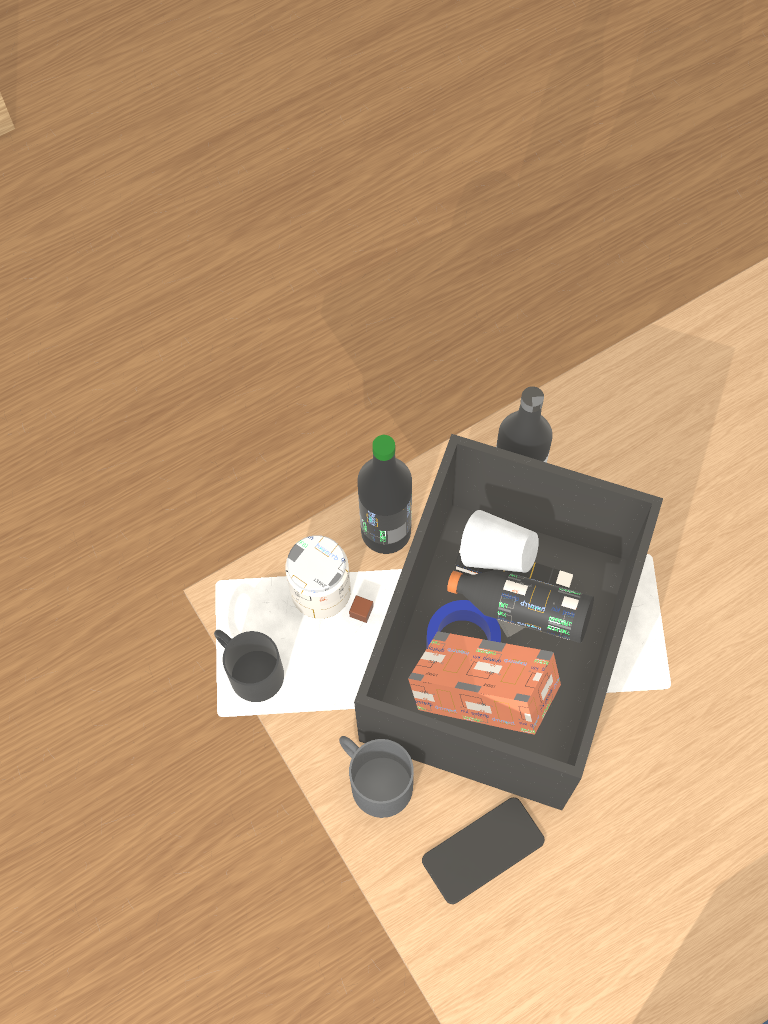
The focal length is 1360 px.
Which is nearest the camera out of point (x=546, y=544) and point (x=503, y=399)? point (x=546, y=544)
What's the range from the camera to the block at (x=361, y=609), in feet? Leave out the unit. 6.5
Please tell me the depth of the phone at (x=483, y=850) as seen from the camera. Report lengths in feet. Leave out the unit. 6.1
